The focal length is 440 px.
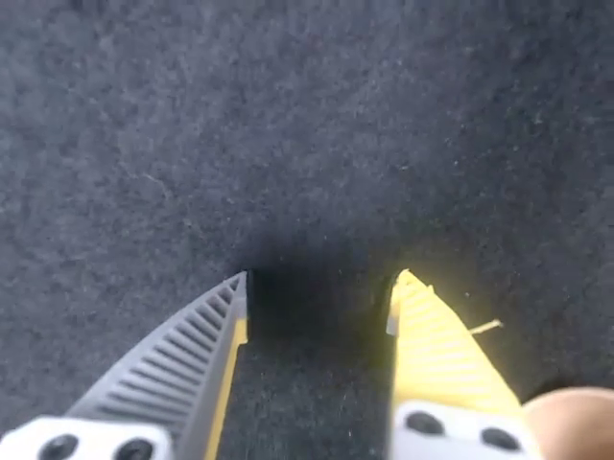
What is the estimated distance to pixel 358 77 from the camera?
0.099m

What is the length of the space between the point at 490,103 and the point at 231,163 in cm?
6.3

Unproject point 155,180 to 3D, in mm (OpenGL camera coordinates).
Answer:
(-34, 11, -106)

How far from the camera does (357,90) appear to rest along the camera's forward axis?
3.93 inches

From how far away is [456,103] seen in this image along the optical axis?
103mm

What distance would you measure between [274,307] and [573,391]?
0.332ft

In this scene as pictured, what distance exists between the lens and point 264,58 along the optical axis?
96 millimetres

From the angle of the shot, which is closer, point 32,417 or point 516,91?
point 516,91

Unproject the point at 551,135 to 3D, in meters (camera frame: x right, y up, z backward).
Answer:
(0.062, 0.022, -0.107)

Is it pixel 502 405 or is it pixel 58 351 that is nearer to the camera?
pixel 502 405

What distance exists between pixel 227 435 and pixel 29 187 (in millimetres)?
95

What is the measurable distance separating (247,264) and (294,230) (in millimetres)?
16

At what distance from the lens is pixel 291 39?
95 millimetres

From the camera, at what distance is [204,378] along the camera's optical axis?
87mm

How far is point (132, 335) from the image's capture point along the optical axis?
12.4 cm

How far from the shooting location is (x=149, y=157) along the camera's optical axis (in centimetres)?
10.4

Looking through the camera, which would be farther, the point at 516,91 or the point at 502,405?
the point at 516,91

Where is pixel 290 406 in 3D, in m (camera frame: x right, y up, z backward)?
(-0.002, -0.058, -0.138)

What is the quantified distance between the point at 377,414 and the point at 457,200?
7.4 cm

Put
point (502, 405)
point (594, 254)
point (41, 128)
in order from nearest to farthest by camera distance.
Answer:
point (502, 405)
point (41, 128)
point (594, 254)

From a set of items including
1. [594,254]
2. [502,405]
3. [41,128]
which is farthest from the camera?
[594,254]

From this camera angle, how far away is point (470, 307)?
0.126m

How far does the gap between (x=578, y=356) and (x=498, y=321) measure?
1.25 inches
